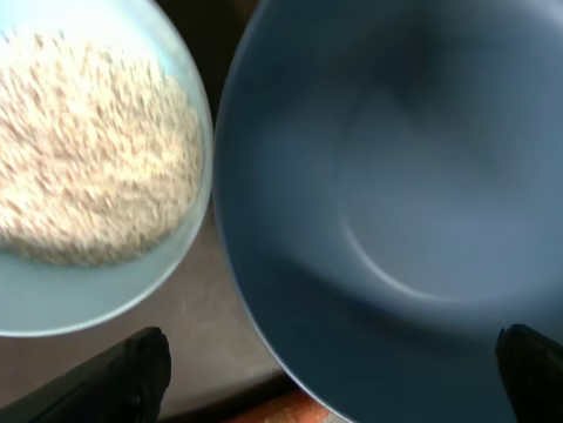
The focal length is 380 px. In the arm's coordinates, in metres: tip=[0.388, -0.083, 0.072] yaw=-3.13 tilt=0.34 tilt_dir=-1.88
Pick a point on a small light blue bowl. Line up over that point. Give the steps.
Small light blue bowl: pixel (19, 297)
Spot straight below the gripper: (311, 269)
Error right in the picture ≈ -0.104 m
Error up in the picture ≈ -0.003 m
Picture right, in the arm's axes = (cos(yaw), sin(yaw)) = (cos(-3.13), sin(-3.13)) = (-1.000, -0.012)
Picture up, in the arm's axes = (-sin(yaw), cos(yaw)) = (0.012, -1.000)
Move = error right × picture right + error up × picture up = -0.104 × (-1.000, -0.012) + (-0.003) × (0.012, -1.000) = (0.104, 0.004) m
Target = tip + move = (0.388, -0.083) + (0.104, 0.004) = (0.492, -0.079) m
Distance to move = √(0.104² + 0.004²) = 0.104 m
Lined up before the move (within 0.02 m)? 0.104 ≥ 0.02, so no
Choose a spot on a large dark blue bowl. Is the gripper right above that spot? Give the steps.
Large dark blue bowl: pixel (460, 176)
Spot straight below the gripper: (311, 269)
Error right in the picture ≈ 0.067 m
Error up in the picture ≈ 0.038 m
Picture right, in the arm's axes = (cos(yaw), sin(yaw)) = (cos(-3.13), sin(-3.13)) = (-1.000, -0.012)
Picture up, in the arm's axes = (-sin(yaw), cos(yaw)) = (0.012, -1.000)
Move = error right × picture right + error up × picture up = 0.067 × (-1.000, -0.012) + 0.038 × (0.012, -1.000) = (-0.067, -0.039) m
Target = tip + move = (0.388, -0.083) + (-0.067, -0.039) = (0.321, -0.122) m
Distance to move = √((-0.067)² + (-0.039)²) = 0.078 m
Lined up (within 0.02 m)? 0.078 ≥ 0.02, so no
